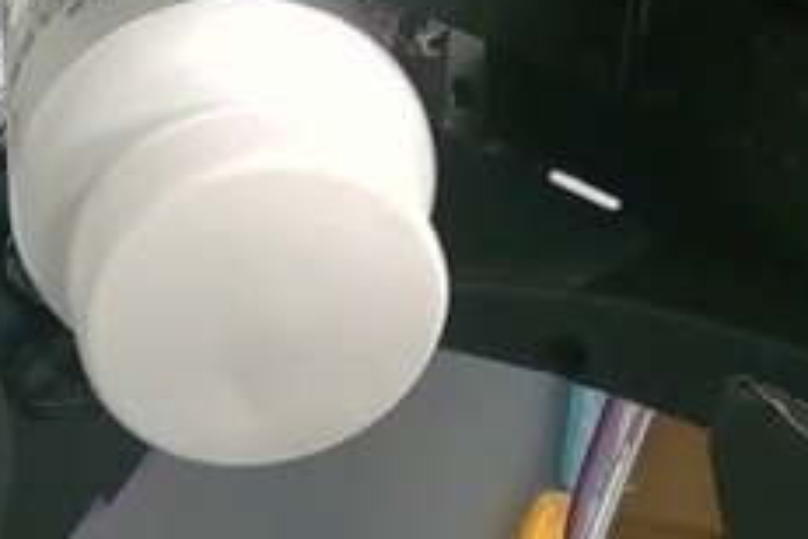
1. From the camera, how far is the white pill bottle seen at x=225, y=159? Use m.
0.133 m
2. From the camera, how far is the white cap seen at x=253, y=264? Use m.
0.137 m
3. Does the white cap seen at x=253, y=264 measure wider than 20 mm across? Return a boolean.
True
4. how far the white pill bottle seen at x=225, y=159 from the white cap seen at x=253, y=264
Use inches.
0.4 in
